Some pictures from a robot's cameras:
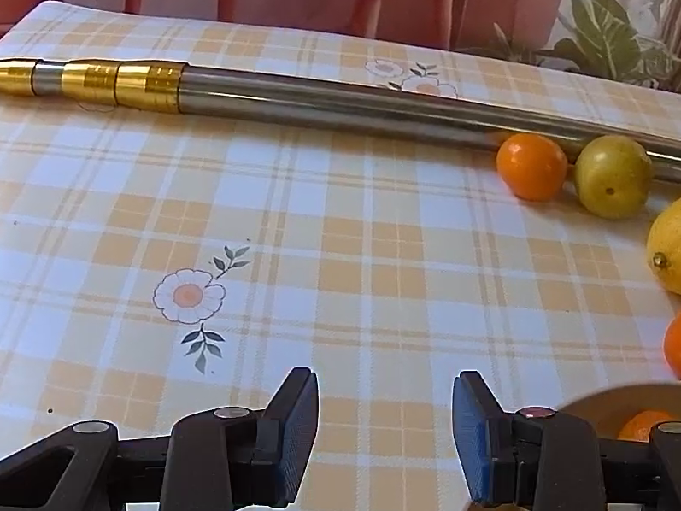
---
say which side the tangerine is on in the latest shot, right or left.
right
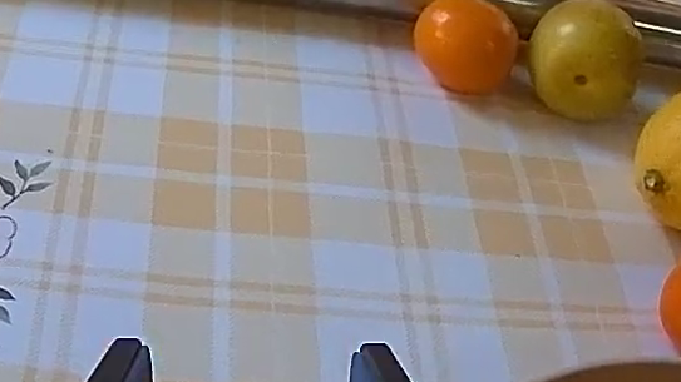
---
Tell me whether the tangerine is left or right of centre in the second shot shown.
right
